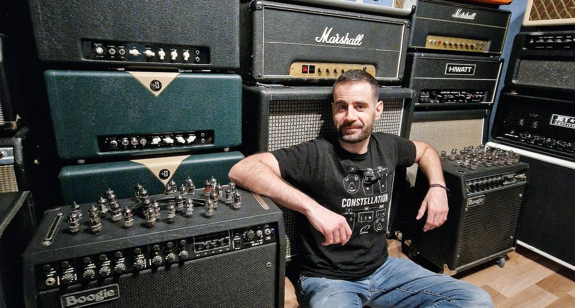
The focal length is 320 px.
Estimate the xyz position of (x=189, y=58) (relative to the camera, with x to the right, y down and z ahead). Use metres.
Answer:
(-0.34, -0.33, 1.10)

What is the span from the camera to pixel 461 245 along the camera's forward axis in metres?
1.54

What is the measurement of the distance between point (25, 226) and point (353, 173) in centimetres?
111

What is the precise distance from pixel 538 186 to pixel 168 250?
190cm

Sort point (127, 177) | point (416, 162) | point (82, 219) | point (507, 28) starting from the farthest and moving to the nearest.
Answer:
point (507, 28), point (416, 162), point (127, 177), point (82, 219)

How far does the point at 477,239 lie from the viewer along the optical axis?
1.59 m

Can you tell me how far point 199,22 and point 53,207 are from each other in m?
0.74

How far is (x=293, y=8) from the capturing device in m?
1.24

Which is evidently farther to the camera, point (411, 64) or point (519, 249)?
point (519, 249)

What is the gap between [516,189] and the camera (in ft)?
5.42

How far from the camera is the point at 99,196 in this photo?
104 centimetres

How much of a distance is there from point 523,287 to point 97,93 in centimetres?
206

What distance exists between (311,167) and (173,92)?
57 centimetres

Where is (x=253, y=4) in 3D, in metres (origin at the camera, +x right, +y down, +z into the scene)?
(-0.12, -0.55, 1.18)

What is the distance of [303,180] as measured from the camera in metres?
1.23

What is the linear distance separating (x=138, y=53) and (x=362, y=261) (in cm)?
110

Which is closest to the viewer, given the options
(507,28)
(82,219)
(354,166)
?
(82,219)

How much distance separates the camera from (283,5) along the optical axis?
4.02 feet

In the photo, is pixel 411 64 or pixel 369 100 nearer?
pixel 369 100

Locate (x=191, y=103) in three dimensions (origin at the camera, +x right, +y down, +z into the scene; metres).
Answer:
(-0.33, -0.18, 1.11)

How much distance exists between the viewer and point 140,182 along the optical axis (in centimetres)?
109

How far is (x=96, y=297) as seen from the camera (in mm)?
801

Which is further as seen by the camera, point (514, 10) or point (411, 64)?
point (514, 10)
